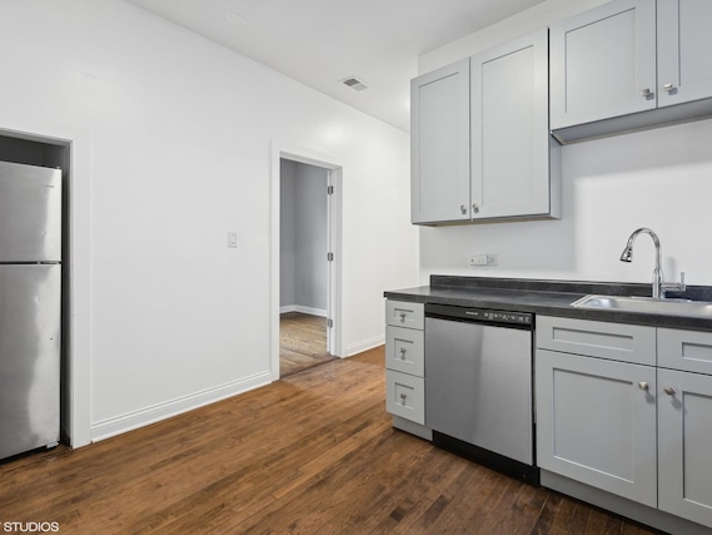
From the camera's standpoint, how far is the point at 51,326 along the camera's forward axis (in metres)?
2.13

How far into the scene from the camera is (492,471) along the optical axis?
1929 mm

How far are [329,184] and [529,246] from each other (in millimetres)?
2283

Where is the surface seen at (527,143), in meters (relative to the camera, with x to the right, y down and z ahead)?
(1.00, -0.72, 2.11)

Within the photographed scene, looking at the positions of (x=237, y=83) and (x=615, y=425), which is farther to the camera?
(x=237, y=83)

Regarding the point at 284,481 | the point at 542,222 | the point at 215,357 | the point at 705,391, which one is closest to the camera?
the point at 705,391

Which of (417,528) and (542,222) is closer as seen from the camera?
(417,528)

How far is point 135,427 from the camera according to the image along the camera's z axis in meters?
2.44

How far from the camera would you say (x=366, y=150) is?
4198mm

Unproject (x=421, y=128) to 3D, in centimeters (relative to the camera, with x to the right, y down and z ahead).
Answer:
(46, -98, 256)

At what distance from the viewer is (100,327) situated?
7.51 ft

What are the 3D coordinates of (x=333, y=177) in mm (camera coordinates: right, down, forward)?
(-243, -983, 3948)

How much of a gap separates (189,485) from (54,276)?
55.9 inches

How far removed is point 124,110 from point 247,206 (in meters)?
1.03

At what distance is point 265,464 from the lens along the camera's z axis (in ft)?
6.60

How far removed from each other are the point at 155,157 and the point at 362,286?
2.41m

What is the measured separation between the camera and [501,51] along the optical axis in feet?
7.16

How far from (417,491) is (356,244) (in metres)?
2.68

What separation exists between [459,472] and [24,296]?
8.46 ft

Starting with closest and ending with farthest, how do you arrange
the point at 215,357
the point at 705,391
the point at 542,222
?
the point at 705,391
the point at 542,222
the point at 215,357

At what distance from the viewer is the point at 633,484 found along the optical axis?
1.50m

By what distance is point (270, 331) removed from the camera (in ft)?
10.7

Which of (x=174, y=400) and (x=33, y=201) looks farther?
(x=174, y=400)
